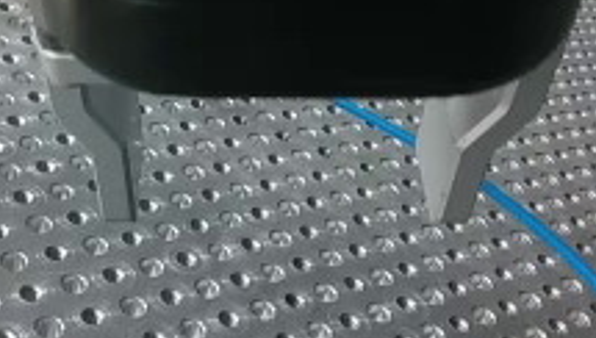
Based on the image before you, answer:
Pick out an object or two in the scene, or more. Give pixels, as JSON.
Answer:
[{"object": "blue cable", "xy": [580, 267]}]

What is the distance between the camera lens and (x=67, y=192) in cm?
29.5

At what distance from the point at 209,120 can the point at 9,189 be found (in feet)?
0.345

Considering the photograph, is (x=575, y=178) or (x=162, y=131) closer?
(x=162, y=131)

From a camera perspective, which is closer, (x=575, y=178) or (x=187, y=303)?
(x=187, y=303)

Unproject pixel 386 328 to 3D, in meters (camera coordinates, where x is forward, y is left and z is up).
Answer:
(0.295, -0.030, -0.055)

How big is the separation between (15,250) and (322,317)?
10.4 centimetres

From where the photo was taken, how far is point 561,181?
0.426 metres

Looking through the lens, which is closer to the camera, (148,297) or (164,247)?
(148,297)

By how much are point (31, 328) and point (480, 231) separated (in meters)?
0.200

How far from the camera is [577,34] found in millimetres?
614

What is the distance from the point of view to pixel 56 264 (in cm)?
26.3

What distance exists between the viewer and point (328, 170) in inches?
14.30

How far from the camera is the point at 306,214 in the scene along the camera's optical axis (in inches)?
13.07

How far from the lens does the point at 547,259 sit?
36.7 centimetres

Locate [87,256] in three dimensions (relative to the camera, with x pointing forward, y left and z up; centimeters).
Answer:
(27.1, 6.9, -2.9)

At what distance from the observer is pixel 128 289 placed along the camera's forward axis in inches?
10.47

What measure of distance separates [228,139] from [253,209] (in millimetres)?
45
